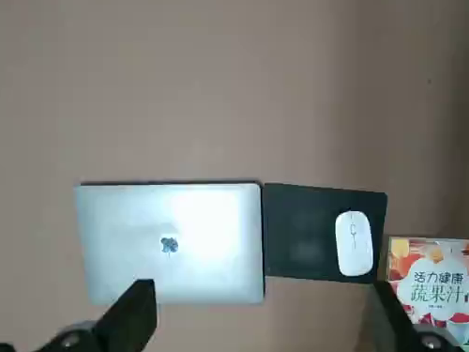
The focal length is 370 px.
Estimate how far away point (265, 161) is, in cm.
59.6
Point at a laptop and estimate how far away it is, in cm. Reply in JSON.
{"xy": [190, 237], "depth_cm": 60.9}
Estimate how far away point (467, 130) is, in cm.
58.7
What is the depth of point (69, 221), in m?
0.613
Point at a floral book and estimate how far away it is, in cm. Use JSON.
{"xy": [438, 277], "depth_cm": 61.6}
